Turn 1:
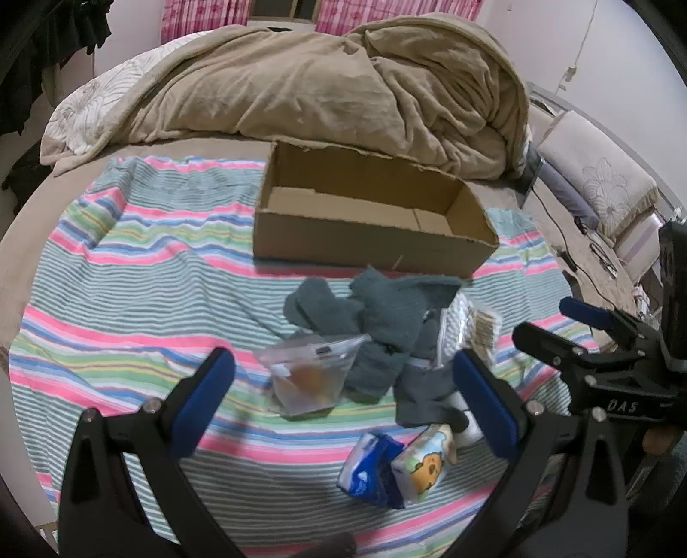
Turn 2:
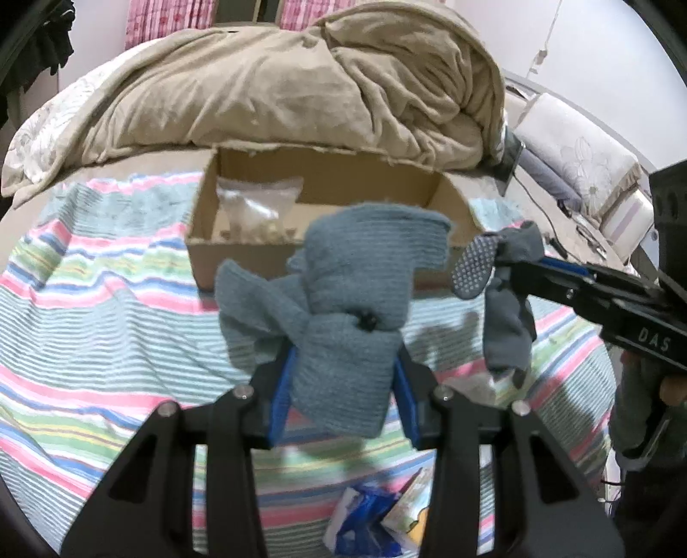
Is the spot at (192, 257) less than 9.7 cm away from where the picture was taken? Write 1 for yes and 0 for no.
0
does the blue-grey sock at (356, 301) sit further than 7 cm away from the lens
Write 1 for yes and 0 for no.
1
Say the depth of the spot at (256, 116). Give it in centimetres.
36.7 cm, roughly.
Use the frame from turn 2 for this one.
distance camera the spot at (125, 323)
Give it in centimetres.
13.6 cm, roughly.
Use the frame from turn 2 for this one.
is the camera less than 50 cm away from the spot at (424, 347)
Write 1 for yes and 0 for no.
1
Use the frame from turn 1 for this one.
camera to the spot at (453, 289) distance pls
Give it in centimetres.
Close to 19.6 cm.
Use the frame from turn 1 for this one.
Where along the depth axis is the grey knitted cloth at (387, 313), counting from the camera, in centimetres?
I'd estimate 18.1 cm.
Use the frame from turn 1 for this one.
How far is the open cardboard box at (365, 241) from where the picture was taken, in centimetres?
Estimated at 23.3 cm.
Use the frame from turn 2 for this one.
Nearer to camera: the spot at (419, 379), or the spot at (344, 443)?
The spot at (419, 379) is closer.
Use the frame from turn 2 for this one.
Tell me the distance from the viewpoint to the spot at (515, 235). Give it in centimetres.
The depth is 13.7 cm.
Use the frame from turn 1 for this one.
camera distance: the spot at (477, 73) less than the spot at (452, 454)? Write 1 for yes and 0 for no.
0
